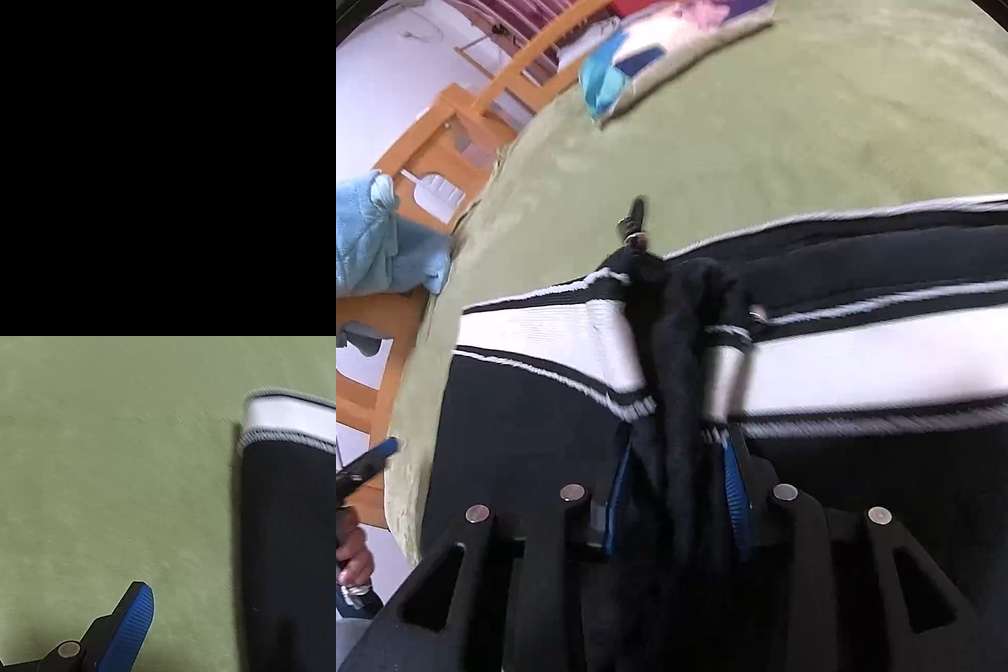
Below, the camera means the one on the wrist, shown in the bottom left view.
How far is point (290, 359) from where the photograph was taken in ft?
1.013

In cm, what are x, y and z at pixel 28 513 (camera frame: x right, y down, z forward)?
(-9.6, 0.6, 19.7)

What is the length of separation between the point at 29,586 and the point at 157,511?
97 millimetres

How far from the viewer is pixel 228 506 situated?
208 millimetres

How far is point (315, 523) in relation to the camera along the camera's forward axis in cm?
17.3

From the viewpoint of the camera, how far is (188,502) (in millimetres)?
207

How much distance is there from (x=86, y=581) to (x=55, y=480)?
0.076 m

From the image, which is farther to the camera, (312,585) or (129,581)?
(129,581)

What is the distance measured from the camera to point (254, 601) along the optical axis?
0.165 metres

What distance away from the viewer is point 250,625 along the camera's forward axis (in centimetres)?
16.1

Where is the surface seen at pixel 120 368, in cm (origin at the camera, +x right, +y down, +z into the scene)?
(-5.0, -12.7, 27.4)

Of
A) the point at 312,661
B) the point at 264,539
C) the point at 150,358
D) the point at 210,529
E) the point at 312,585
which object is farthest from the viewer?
the point at 150,358

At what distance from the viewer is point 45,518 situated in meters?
0.196

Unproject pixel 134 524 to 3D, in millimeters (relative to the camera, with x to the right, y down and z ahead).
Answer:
(-22, 13, 197)

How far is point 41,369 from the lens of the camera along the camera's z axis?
0.271 meters

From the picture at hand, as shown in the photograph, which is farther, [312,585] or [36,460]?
[36,460]

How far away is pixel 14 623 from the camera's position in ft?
0.530

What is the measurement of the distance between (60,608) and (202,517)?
10.7 centimetres

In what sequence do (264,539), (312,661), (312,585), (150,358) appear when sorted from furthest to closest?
(150,358)
(264,539)
(312,585)
(312,661)

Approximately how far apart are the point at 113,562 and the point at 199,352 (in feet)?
0.756

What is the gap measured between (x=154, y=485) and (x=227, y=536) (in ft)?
0.198

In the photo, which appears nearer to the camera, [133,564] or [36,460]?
[133,564]

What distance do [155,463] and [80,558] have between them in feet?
0.278
